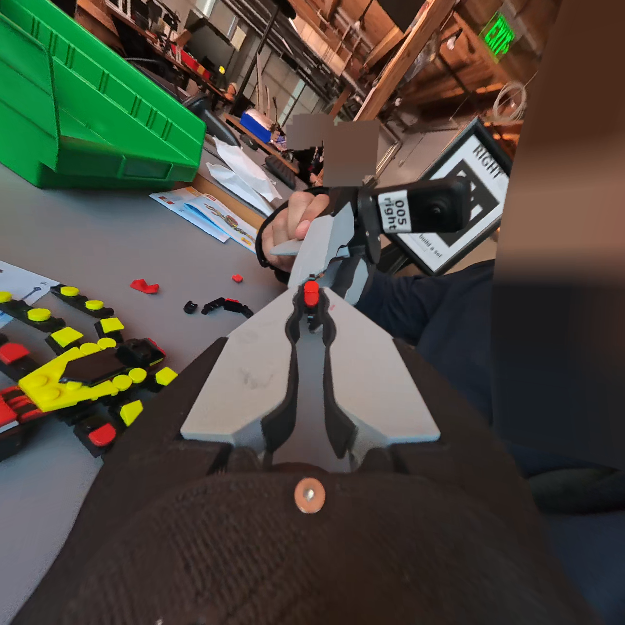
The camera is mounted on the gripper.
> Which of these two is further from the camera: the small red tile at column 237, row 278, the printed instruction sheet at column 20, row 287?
My answer is the small red tile.
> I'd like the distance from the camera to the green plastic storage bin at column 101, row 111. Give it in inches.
Approximately 14.0 in.
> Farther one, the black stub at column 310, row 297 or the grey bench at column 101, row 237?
The grey bench is deeper.
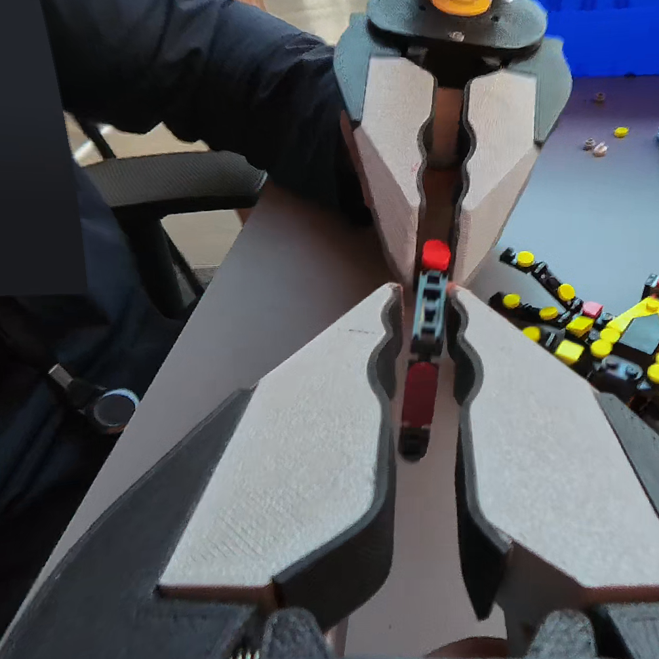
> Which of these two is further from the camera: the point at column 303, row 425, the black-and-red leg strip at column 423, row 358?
My answer is the black-and-red leg strip at column 423, row 358.
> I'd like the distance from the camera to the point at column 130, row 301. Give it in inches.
Approximately 15.4 in.
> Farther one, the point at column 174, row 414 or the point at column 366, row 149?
The point at column 174, row 414 is deeper.
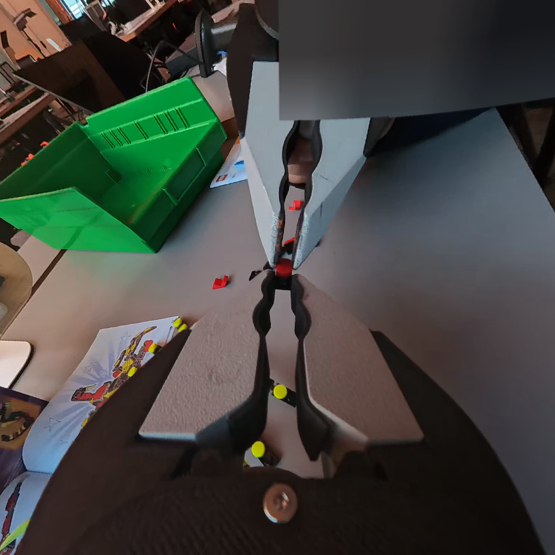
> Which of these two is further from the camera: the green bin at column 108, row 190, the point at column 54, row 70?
My answer is the point at column 54, row 70.
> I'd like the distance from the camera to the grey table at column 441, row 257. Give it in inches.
Approximately 7.9 in.
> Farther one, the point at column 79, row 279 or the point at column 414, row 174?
The point at column 79, row 279 is deeper.
